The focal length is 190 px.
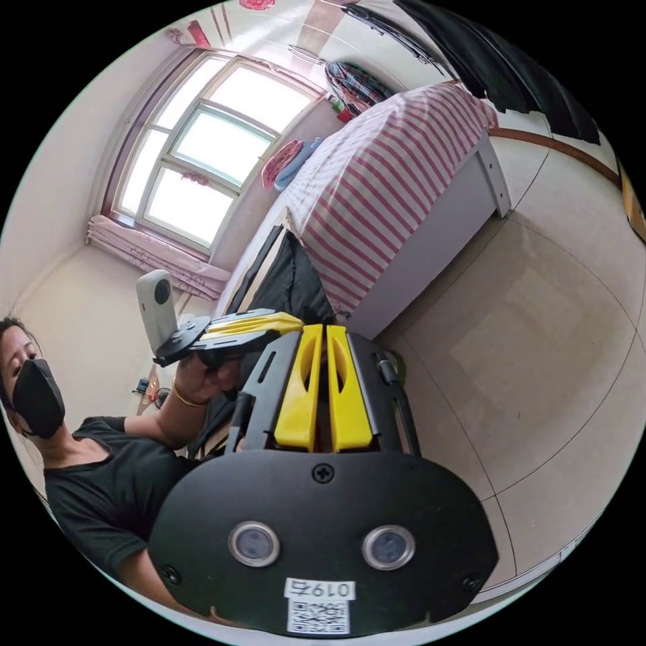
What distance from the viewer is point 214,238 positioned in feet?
10.84

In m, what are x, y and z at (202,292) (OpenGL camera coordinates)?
(-2.523, 0.750, -3.466)

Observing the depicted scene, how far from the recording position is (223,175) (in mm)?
2612

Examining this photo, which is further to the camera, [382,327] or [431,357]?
[382,327]

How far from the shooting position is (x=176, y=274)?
10.003ft

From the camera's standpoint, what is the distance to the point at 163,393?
1.49 m

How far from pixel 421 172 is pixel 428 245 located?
1.206ft

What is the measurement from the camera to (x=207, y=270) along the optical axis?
3244 millimetres

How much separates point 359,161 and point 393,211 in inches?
8.98

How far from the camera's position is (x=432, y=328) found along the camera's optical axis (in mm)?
998

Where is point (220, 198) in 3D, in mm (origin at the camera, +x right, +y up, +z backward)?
(-2039, 2570, -2912)

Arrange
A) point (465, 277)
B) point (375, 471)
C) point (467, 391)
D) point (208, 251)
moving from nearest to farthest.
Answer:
point (375, 471), point (467, 391), point (465, 277), point (208, 251)

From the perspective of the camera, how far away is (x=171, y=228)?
2843mm

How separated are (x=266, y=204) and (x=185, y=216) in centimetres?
178.1

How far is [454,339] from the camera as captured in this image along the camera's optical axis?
868mm

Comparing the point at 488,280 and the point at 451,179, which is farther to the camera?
the point at 488,280

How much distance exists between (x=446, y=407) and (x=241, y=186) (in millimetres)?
4338

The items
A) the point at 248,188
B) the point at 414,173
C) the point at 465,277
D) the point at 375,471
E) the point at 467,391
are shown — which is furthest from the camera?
the point at 248,188

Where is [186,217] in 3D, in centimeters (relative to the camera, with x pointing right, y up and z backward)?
(-279.7, 226.7, -285.2)

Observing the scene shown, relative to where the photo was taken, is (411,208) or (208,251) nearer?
(411,208)

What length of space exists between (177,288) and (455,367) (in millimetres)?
4635

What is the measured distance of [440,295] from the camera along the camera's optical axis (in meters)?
1.01

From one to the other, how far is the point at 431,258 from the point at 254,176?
3439 millimetres
